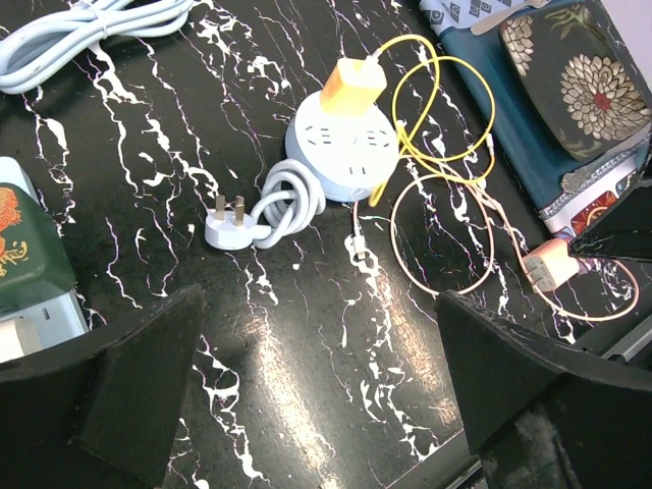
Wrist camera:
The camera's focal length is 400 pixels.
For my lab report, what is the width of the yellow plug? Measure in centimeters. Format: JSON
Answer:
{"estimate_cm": 4.3}
